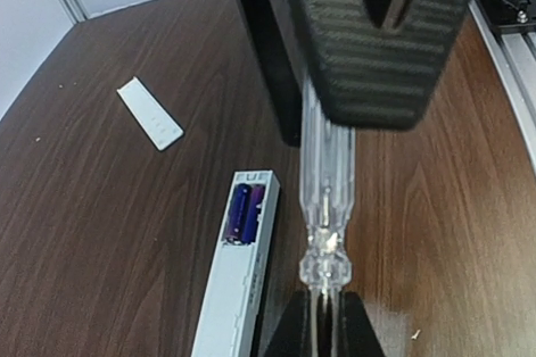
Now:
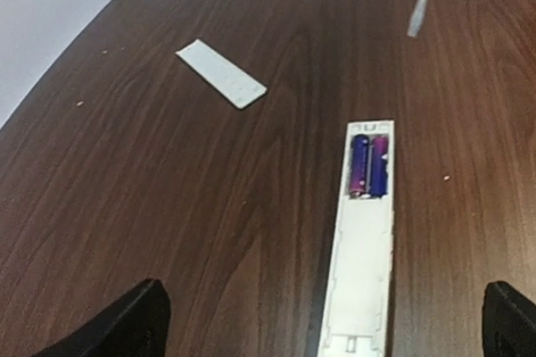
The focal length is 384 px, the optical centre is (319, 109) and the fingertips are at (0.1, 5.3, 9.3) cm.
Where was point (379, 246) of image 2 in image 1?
[241, 288]
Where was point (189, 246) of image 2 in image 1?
[113, 275]
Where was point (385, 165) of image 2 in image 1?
[258, 214]
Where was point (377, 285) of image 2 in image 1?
[234, 321]
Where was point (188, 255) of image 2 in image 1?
[112, 283]
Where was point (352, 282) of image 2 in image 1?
[215, 317]
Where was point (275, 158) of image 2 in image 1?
[183, 199]
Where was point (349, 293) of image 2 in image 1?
[212, 326]
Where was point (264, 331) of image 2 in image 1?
[162, 348]
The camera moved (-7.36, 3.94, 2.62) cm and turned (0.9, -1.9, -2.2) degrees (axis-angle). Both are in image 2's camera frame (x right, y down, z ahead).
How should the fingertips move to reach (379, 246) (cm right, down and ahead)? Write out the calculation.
In image 1: (241, 288)
Lens distortion: too large to triangulate
Depth by eye: about 18.1 cm
Right of the camera: about 3.0 cm
Down from the camera: about 6.8 cm
Offset = (right, down, depth) - fingertips = (3.0, 6.8, 18.1) - (0.1, 5.3, 9.3) = (2.9, 1.5, 8.8) cm
Between the fingers? no
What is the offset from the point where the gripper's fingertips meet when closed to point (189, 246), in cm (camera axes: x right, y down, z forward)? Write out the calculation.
In image 1: (113, 275)
Lens distortion: too large to triangulate
Depth by eye: about 22.8 cm
Right of the camera: about -8.4 cm
Down from the camera: about 8.9 cm
Offset = (right, down, depth) - fingertips = (-8.4, 8.9, 22.8) - (0.1, 5.3, 9.3) = (-8.5, 3.6, 13.5) cm
Between the fingers? no
